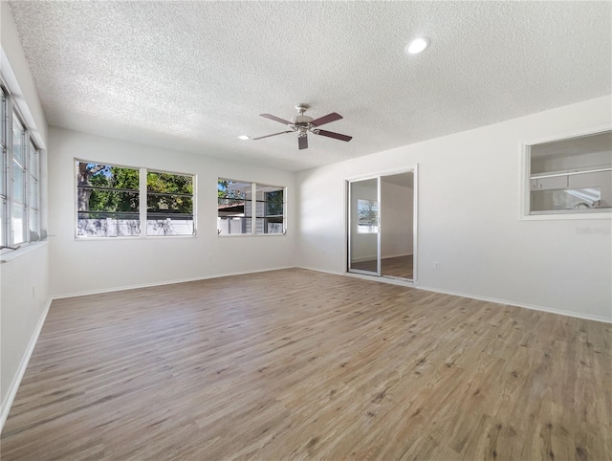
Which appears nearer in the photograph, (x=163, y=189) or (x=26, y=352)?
(x=26, y=352)

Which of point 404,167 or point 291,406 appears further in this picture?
point 404,167

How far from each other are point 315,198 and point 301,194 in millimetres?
535

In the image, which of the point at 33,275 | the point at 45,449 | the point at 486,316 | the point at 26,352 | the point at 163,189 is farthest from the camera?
the point at 163,189

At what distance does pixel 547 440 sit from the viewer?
4.55 feet

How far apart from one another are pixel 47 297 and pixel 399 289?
18.0 feet

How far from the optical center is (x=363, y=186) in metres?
6.21

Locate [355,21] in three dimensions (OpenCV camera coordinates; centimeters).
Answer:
(37, -157, 196)

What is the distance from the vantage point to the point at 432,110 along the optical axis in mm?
3467

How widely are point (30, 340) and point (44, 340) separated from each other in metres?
0.17

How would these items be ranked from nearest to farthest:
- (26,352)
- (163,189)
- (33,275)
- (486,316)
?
(26,352)
(33,275)
(486,316)
(163,189)

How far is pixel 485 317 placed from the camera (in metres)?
3.26

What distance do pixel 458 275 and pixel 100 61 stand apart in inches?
210

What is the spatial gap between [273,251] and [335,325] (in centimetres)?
416

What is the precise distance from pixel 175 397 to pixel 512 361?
2636mm

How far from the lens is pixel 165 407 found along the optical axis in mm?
1627

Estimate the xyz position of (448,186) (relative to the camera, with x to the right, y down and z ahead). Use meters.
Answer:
(2.42, -0.74, 4.42)

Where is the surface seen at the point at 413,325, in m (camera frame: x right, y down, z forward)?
(1.23, 1.09, 2.98)

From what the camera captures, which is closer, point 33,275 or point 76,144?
point 33,275

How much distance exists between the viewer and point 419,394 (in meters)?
1.76

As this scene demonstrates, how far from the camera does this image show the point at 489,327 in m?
2.92

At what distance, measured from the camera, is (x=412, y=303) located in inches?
151

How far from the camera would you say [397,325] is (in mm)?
2973
